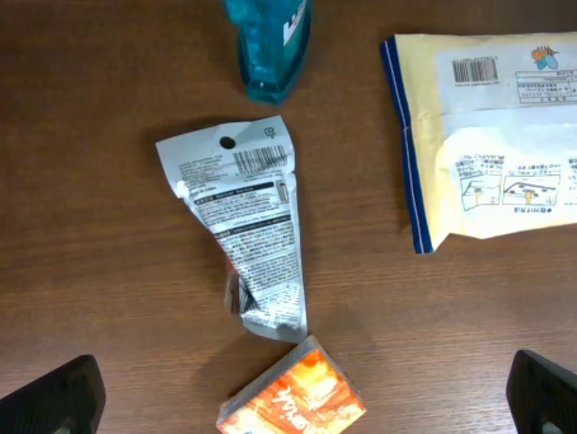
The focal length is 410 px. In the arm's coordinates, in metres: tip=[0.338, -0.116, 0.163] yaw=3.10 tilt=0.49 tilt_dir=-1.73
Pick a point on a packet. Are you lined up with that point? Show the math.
Packet: pixel (557, 121)
Spot straight below the gripper: (290, 294)
Gap right in the image: about 0.155 m
Gap up in the image: about 0.104 m
Image right, in the arm's axes = (cos(yaw), sin(yaw)) = (cos(3.10), sin(3.10)) = (-0.999, 0.042)
Image up, in the arm's axes = (-sin(yaw), cos(yaw)) = (-0.042, -0.999)
Move = gap right * image right + gap up * image up = 0.155 * (-0.999, 0.042) + 0.104 * (-0.042, -0.999) = (-0.159, -0.097) m
Goal = tip + move = (0.338, -0.116) + (-0.159, -0.097) = (0.179, -0.213) m
Distance to move = sqrt((-0.159)^2 + (-0.097)^2) = 0.186 m
Lined up (within 0.02 m)? 0.186 >= 0.02, so no
